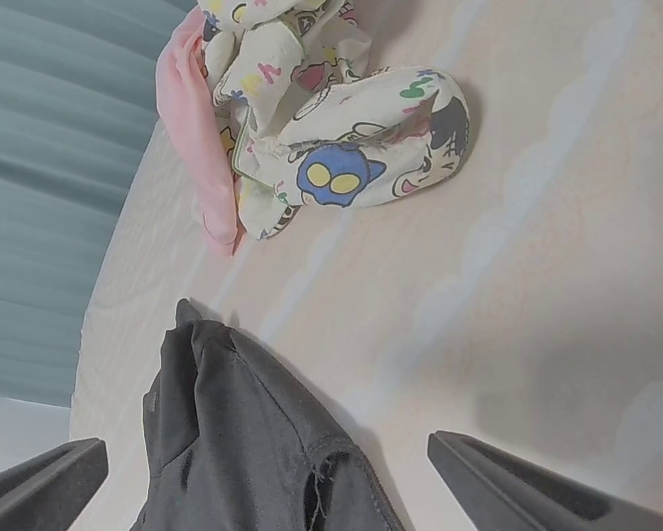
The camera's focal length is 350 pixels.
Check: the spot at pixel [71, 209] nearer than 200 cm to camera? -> yes
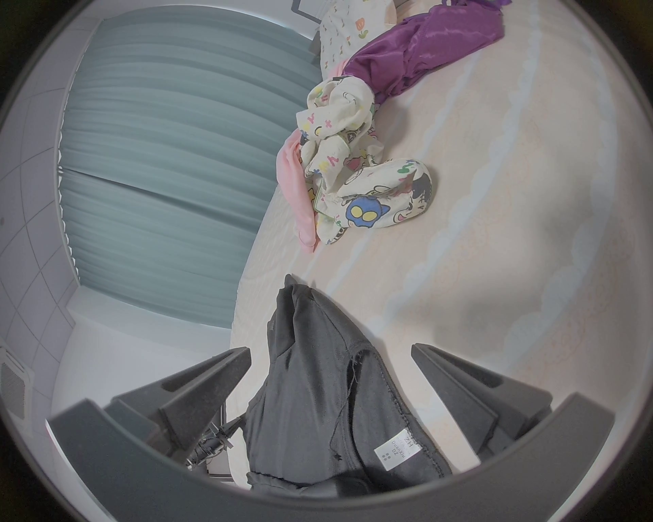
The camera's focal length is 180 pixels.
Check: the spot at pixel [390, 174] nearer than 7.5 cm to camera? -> no
